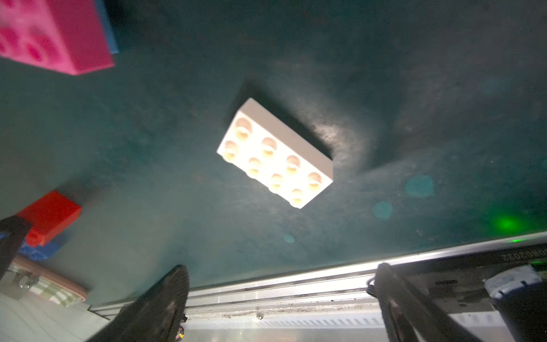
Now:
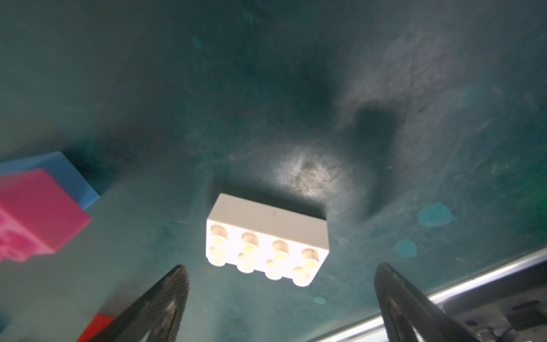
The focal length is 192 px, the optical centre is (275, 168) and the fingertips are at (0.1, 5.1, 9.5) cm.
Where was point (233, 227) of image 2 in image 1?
[260, 128]
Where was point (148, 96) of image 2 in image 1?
out of view
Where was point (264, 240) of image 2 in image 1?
[280, 152]
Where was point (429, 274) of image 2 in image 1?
[389, 239]
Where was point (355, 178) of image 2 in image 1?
[375, 129]
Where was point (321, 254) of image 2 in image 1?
[324, 182]
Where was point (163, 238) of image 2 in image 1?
[167, 127]
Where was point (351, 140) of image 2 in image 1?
[391, 90]
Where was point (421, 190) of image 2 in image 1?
[421, 160]
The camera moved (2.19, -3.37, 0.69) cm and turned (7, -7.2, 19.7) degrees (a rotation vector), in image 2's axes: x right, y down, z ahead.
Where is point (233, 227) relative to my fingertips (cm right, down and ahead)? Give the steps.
Match in image 1: (260, 128)
Lens distortion: small, but non-square pixels can throw off triangulation
Estimated depth ~ 9.8 cm
Right of the camera ~ -2.1 cm
Down from the camera ~ 2.8 cm
From the fingertips = (right, down, depth) - fingertips = (-2.1, 2.8, 9.8) - (0.1, 5.1, 9.5) = (-2.2, -2.3, 0.3) cm
Between the fingers? no
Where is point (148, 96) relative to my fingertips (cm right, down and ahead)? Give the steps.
Match in image 1: out of view, so can't triangulate
Estimated depth ~ 8.6 cm
Right of the camera ~ -5.7 cm
Down from the camera ~ -3.0 cm
From the fingertips = (right, down, depth) - fingertips = (-5.7, -3.0, 8.6) - (0.1, 5.1, 9.5) = (-5.8, -8.1, -0.9) cm
Between the fingers? no
